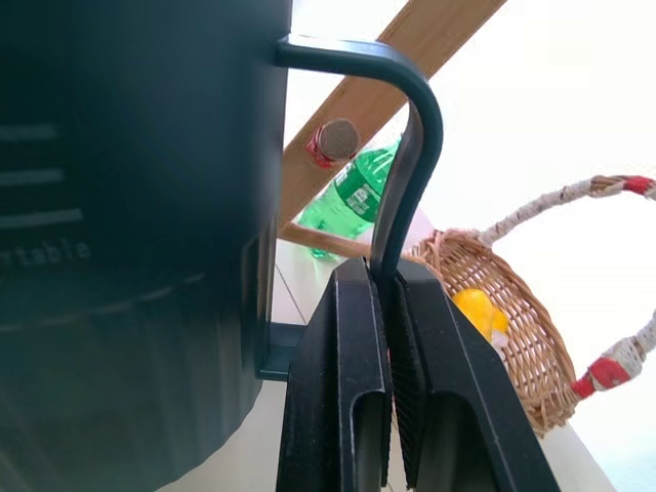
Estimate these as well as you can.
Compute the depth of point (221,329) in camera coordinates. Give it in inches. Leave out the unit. 3.4
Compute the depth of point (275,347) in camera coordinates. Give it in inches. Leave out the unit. 4.2
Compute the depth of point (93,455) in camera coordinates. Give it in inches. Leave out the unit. 3.6
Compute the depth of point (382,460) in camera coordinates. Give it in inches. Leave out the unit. 2.5
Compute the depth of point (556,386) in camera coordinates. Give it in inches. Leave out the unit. 11.1
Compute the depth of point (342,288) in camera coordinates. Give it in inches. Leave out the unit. 3.0
